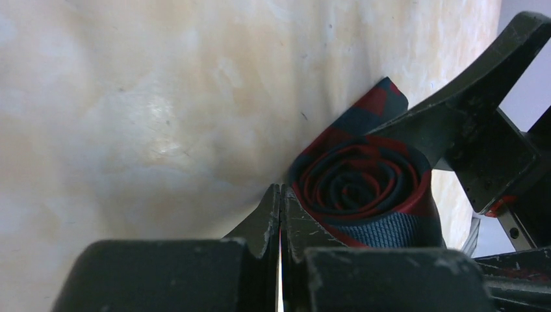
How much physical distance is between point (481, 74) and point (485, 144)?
4.6cm

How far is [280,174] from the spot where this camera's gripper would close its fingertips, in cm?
1.1

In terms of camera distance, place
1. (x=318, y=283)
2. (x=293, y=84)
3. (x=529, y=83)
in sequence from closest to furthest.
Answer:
(x=318, y=283) < (x=293, y=84) < (x=529, y=83)

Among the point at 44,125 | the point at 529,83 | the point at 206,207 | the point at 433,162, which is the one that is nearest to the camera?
the point at 44,125

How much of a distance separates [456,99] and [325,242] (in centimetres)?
13.3

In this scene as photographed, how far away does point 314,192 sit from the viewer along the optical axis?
0.15 metres

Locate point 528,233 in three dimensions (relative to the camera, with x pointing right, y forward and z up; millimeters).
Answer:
(130, 145, -40)

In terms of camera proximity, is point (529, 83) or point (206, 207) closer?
point (206, 207)

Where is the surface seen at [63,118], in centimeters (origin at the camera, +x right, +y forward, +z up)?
(-6.6, 8.4, 1.1)

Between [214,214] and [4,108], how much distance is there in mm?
81

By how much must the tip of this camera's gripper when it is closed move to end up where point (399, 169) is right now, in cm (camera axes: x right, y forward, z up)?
(6.4, 0.0, 1.2)

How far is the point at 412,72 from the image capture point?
0.26 meters

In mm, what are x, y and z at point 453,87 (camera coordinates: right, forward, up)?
(102, 164, 40)

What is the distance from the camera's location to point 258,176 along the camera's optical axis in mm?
145

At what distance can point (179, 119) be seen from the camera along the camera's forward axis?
0.11m

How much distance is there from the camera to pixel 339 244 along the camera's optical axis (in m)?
0.08

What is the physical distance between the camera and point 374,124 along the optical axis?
209 millimetres

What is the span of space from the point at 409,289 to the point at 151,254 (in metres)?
0.03

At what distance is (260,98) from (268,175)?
4.1cm

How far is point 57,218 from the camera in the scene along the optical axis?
87 millimetres

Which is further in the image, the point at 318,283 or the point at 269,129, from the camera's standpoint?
the point at 269,129

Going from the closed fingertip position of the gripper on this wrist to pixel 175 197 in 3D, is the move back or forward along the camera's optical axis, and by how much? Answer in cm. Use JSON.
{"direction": "back", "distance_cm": 3.5}

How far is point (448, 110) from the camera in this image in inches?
6.49

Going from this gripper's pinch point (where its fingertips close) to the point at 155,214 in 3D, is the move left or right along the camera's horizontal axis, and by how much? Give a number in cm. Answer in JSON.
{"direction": "left", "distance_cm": 4.9}

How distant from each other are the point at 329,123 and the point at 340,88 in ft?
0.08

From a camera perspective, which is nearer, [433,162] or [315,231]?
[315,231]

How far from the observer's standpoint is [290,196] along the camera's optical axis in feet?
0.41
